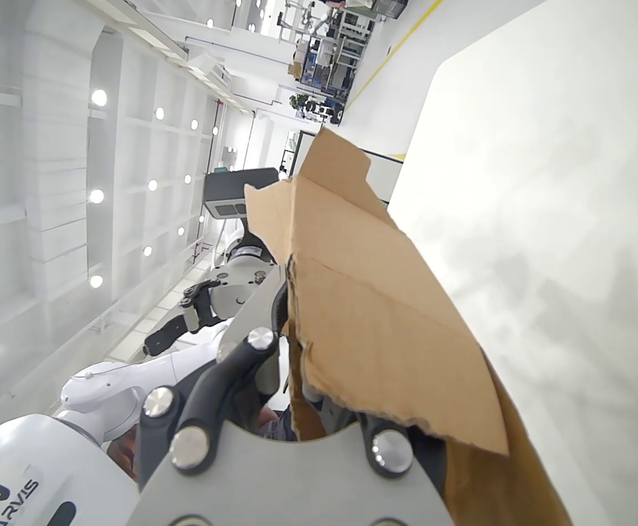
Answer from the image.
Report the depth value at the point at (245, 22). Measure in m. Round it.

About 5.6 m.

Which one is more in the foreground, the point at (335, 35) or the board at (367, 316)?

The board at (367, 316).

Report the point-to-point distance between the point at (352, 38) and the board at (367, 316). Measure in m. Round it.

About 6.1 m.

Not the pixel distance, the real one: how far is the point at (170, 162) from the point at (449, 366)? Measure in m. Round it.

About 7.0 m.

